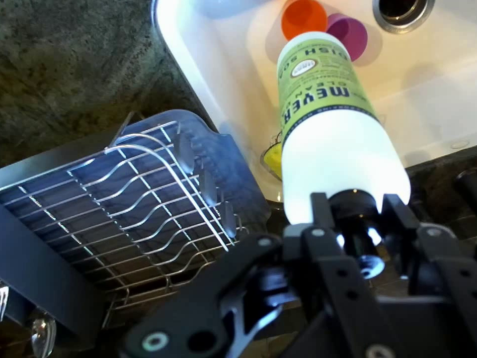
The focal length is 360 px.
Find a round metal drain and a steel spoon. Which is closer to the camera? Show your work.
Round metal drain: pixel (403, 22), depth ≈ 69.3 cm
Steel spoon: pixel (43, 335), depth ≈ 56.5 cm
Compare the depths: 56.5 < 69.3
Closer: steel spoon
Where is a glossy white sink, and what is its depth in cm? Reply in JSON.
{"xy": [463, 74], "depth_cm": 71.5}
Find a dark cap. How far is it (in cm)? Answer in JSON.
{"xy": [355, 203], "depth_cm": 16.1}
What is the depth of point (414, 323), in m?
0.089
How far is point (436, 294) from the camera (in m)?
0.103
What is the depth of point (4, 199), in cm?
56.1
